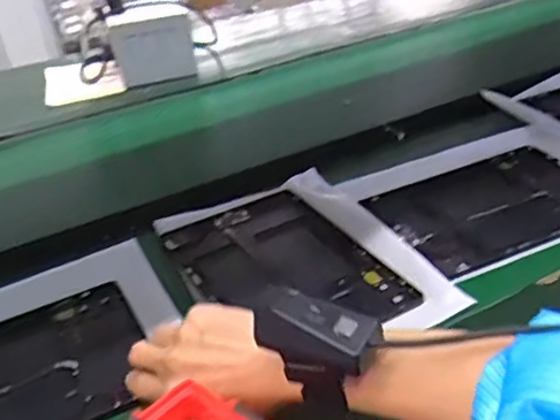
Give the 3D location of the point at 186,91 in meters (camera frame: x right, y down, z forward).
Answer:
(-0.150, -0.190, 1.058)

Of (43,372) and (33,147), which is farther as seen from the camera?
(33,147)

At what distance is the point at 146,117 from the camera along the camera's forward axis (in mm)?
1033

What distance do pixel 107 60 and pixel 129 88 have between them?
79 mm

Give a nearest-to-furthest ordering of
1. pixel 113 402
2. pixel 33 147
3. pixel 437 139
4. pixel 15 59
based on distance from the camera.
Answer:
1. pixel 113 402
2. pixel 437 139
3. pixel 33 147
4. pixel 15 59

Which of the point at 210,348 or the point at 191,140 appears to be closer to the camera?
the point at 210,348

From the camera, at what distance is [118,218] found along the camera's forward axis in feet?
2.539

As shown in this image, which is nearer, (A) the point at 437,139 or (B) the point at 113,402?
(B) the point at 113,402

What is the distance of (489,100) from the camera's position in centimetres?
82.9

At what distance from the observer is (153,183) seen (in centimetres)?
105.3

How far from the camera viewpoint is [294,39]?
3.959 ft

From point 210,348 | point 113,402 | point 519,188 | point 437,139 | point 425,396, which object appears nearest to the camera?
point 425,396

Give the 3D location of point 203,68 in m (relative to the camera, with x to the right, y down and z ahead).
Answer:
(-0.134, -0.247, 1.153)

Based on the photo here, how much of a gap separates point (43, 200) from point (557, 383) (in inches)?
35.21

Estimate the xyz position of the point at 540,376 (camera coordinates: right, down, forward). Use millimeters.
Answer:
(111, 71, 276)

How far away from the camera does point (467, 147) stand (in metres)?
0.805

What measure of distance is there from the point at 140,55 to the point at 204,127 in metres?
0.152

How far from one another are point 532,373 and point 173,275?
39.7cm

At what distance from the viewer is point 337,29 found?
1213mm

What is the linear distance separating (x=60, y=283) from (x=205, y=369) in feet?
0.798

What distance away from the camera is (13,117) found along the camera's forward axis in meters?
0.980

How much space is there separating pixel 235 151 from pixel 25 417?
2.168ft

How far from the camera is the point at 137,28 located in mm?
1047
